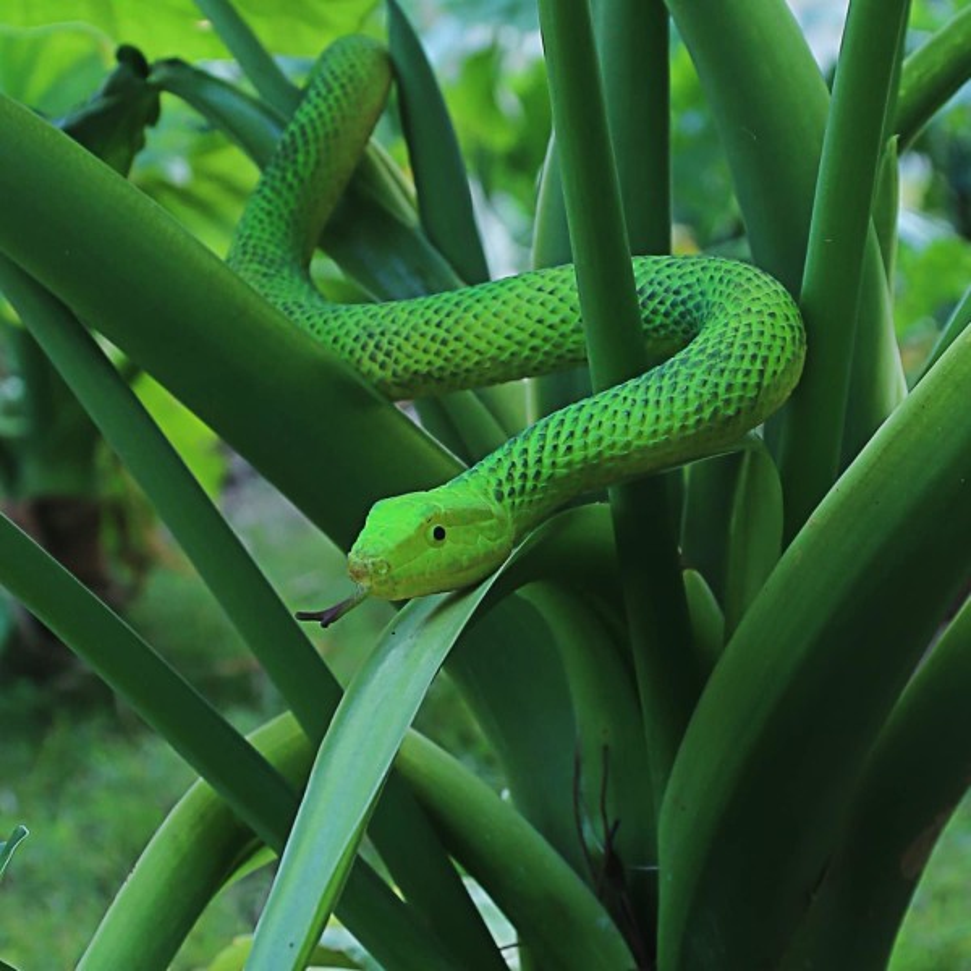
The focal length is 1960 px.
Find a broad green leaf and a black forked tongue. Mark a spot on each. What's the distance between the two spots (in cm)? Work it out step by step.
Broad green leaf: at (368, 763), depth ≈ 59.8 cm
Black forked tongue: at (332, 610), depth ≈ 68.4 cm
Offset across the image ≈ 4.5 cm
Depth offset = 68.4 - 59.8 = 8.6 cm
Distance = sqrt(offset across the image^2 + depth offset^2) = sqrt(4.5^2 + 8.6^2) = 9.7 cm
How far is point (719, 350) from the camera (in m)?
0.767
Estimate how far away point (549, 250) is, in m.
0.947
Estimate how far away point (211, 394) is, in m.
0.729
